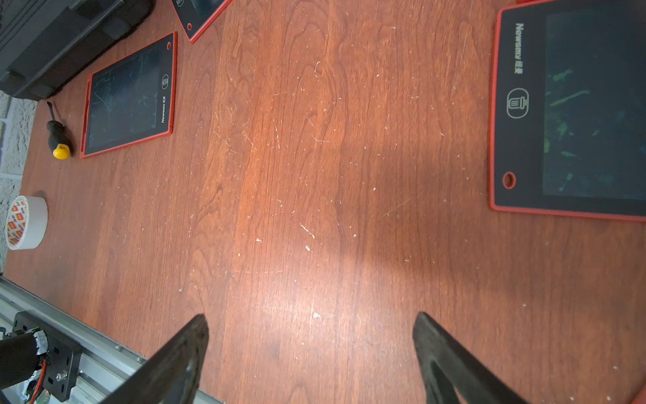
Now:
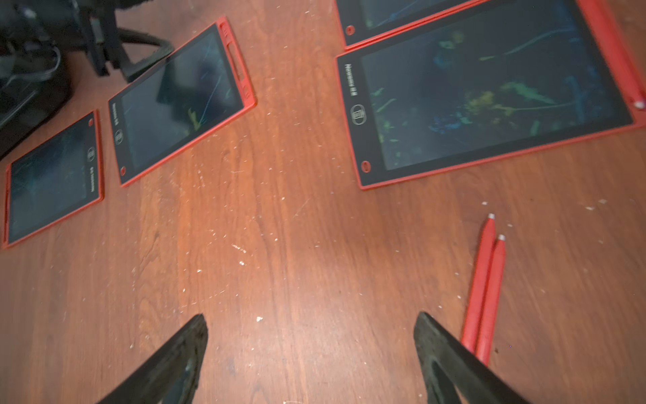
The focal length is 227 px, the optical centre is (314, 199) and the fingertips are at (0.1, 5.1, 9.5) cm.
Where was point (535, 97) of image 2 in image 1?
out of view
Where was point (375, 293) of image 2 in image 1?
[475, 345]
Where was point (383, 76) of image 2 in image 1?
[577, 52]
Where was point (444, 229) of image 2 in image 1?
[615, 302]
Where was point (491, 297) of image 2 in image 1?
out of view
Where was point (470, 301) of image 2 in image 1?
out of view
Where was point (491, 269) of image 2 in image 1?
out of view
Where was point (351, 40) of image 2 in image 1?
out of view
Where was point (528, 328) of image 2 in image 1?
out of view
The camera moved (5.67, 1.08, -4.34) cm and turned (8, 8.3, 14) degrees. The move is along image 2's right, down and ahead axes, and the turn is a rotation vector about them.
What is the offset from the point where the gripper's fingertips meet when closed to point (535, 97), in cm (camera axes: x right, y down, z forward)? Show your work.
Same point in image 1: out of view, so can't triangulate
Estimated depth ≈ 19.6 cm
Right of the camera ≈ 19.2 cm
Down from the camera ≈ -8.2 cm
From the fingertips = (right, down, depth) − fingertips = (19.2, -8.2, 19.6) − (0.1, 5.1, 9.5) = (19.1, -13.3, 10.1) cm
Between the fingers? no
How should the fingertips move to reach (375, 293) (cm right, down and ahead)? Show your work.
Same point in image 1: (475, 345)
Lens distortion: small
Without the rotation = (475, 345) rotated by (-8, -8.3, -14) degrees = (474, 335)
Disparity in x = 474 − 375 = 99 px
Pixels from centre = 474 − 314 = 160 px
Depth = (focal length × move right − pixels from centre × move ahead) ÷ disparity = (227 × 5.67 − 160 × (-4.34)) ÷ 99 = (1287.09 − (-694.4)) ÷ 99 = 1981.49 ÷ 99 = 20.0 cm
Right of the camera ≈ 5.4 cm
Down from the camera ≈ 7.8 cm
From the fingertips = (right, down, depth) − fingertips = (5.4, 7.8, 20.0) − (0.1, 5.1, 9.5) = (5.3, 2.7, 10.5) cm
Between the fingers? no
